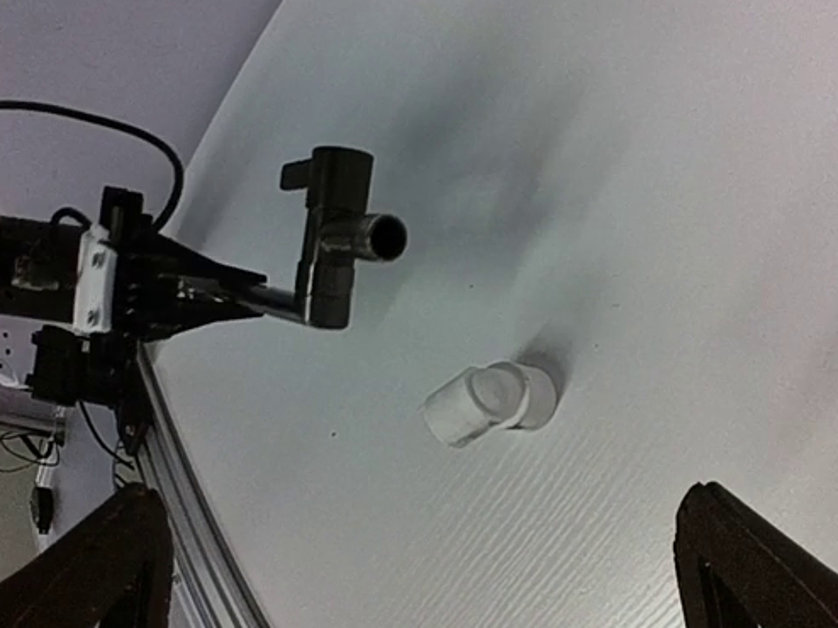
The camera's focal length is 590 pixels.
**Would nudging the fitting rightward in the camera's view give it more room from the faucet?**
yes

**Does nudging the faucet on its left side, as the camera sees it, move it farther or closer, relative to the fitting?**
closer

